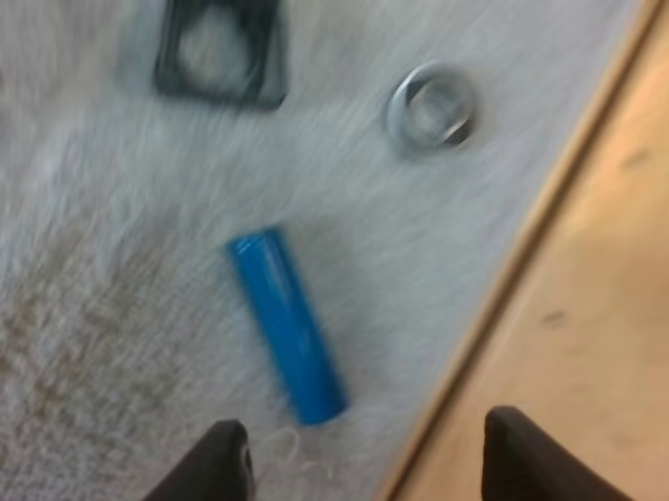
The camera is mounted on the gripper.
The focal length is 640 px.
Prompt: Camera distance of the white mat near x=105, y=313?
Response: About 0.206 meters.

Prompt: Camera distance of the spot at x=237, y=160?
Response: About 0.216 meters.

Prompt: Camera distance of the spot at x=458, y=347?
Response: About 0.231 meters.

Prompt: Camera distance of the spot at x=63, y=189?
Response: About 0.204 meters.

Prompt: Camera distance of the spot at x=142, y=36?
Response: About 0.211 meters.

Prompt: Camera distance of the spot at x=205, y=175?
Response: About 0.214 meters.

